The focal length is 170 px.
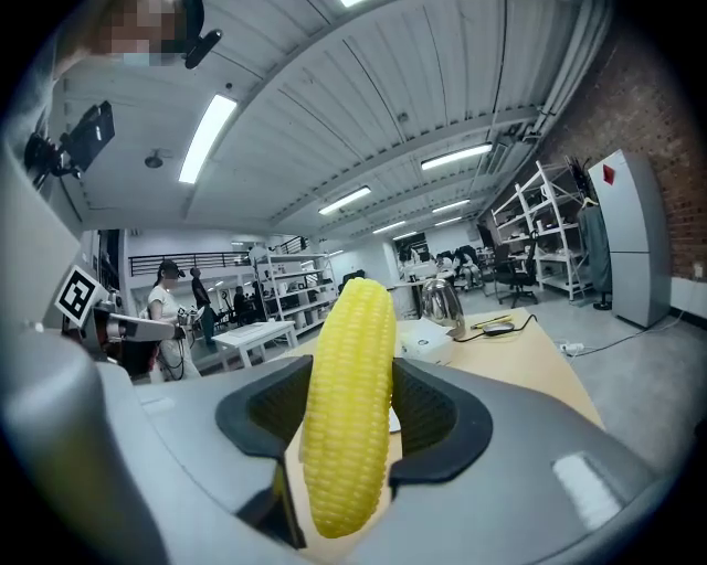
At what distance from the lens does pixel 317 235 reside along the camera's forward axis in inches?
195.79

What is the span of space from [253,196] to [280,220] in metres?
0.984

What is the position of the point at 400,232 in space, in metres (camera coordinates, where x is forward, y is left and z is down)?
(5.055, -1.456, -1.365)

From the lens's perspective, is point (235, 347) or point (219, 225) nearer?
point (235, 347)

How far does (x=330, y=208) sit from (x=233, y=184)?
180.9 cm

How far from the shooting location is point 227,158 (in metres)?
1.546

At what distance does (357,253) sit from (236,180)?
12.606 feet

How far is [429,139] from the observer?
1.921 meters

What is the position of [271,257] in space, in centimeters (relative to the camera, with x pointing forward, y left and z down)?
(316.2, 168.9, -36.1)

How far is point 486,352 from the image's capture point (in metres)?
0.360

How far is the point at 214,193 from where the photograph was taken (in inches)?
81.66

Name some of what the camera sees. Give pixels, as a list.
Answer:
- yellow corn cob (350,407)

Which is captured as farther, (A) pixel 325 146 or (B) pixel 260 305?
(B) pixel 260 305

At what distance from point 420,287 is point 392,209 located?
292.2 cm

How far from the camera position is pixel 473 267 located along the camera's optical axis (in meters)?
3.458

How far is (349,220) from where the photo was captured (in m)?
4.676

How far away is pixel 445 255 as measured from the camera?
4264 mm

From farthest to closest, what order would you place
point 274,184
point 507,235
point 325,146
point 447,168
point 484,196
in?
point 484,196, point 507,235, point 447,168, point 274,184, point 325,146
